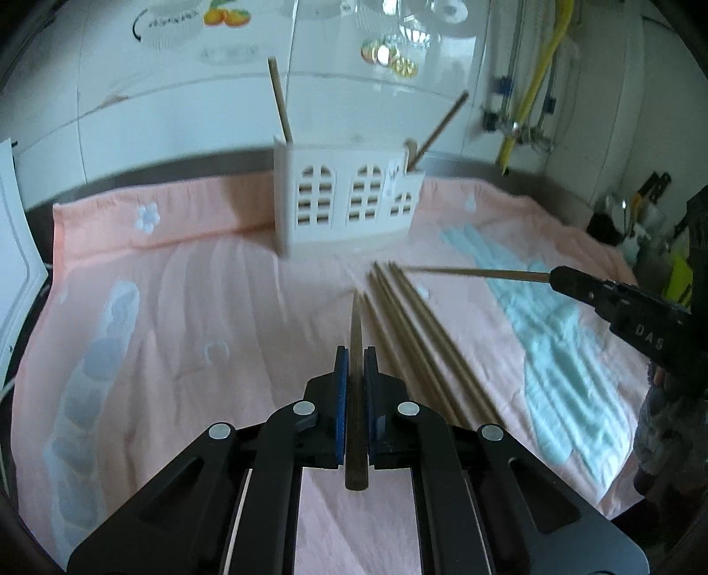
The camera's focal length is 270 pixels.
### Which one is more distant from the lens: the pink towel at (177, 319) or the white holder at (345, 204)?
the white holder

### Which one is more distant from the lens: the point at (212, 94) or the point at (404, 112)?
the point at (404, 112)

### Which one is more distant from the lens: the point at (488, 285) or the point at (188, 283)?
the point at (488, 285)

### Which one is more distant from the lens: the point at (253, 140) or the point at (432, 319)?
the point at (253, 140)

